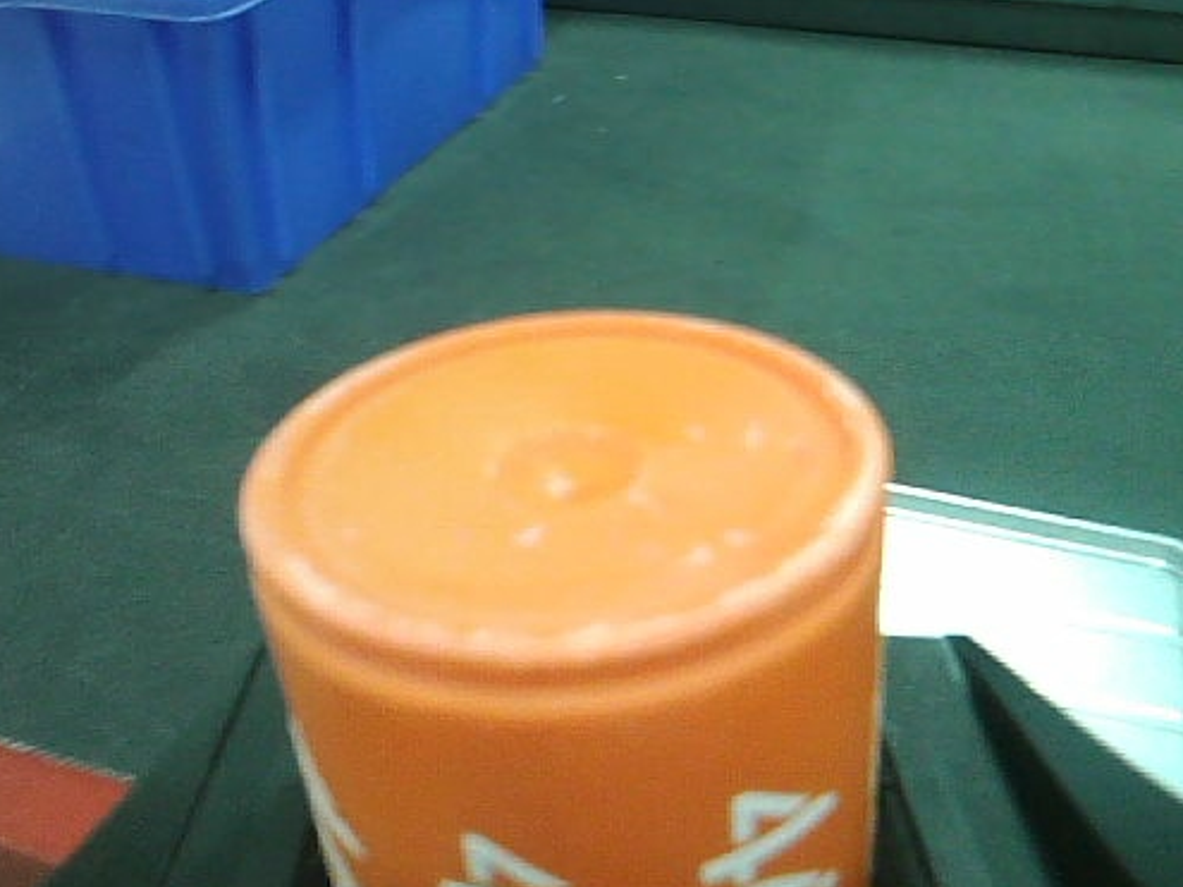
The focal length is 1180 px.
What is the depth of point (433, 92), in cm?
81.9
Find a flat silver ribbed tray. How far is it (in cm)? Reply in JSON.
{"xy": [1090, 627], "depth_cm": 44.0}
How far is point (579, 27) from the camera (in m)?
1.073
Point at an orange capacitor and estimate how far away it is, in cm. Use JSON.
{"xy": [567, 646], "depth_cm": 6.7}
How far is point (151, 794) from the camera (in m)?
0.090
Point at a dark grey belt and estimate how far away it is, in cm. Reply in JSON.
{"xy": [899, 218], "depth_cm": 74.3}
